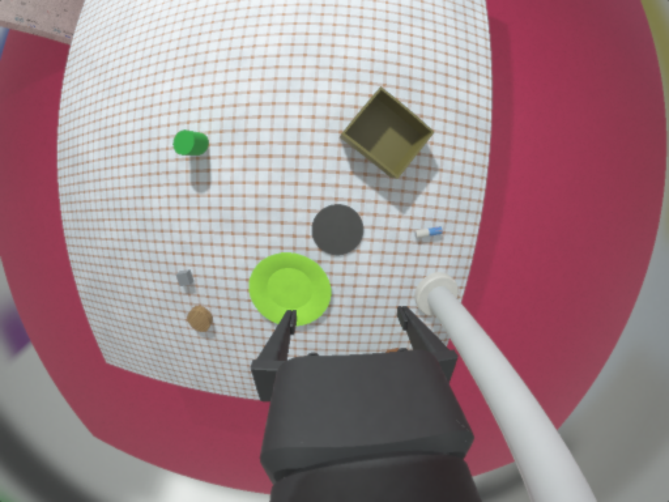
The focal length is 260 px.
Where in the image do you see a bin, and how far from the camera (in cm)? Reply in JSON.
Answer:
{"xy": [387, 133], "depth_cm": 39.0}

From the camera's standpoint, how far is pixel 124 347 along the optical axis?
52.9 cm

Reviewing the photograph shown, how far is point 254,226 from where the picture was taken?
437 mm

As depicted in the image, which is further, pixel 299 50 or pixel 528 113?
pixel 528 113

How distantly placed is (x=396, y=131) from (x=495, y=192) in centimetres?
132.8

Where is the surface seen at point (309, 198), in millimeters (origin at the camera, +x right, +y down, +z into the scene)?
(-42, -88, 424)

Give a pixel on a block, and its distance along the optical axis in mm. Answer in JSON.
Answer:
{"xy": [184, 277], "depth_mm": 445}

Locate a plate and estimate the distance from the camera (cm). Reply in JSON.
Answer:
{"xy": [289, 288], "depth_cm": 47.2}

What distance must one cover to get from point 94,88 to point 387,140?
0.650 metres

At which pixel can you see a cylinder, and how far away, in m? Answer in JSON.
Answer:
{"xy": [190, 143], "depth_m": 0.333}

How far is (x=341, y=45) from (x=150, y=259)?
0.548 metres

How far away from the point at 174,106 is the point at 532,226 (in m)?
1.990

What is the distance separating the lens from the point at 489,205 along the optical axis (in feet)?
4.547

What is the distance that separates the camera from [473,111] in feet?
1.239

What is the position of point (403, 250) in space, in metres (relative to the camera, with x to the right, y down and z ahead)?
(0.124, -0.001, 0.460)

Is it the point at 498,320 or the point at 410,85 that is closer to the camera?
the point at 410,85

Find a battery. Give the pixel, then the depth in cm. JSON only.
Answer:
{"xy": [427, 232], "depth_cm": 43.5}

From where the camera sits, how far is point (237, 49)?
1.086 feet

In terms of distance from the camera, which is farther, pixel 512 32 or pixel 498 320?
pixel 498 320

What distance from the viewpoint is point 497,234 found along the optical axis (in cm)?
144.8

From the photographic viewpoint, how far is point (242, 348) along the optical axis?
523 mm

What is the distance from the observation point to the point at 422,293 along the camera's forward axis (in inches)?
18.42

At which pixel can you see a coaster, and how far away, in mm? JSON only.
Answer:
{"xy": [337, 229], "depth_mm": 439}
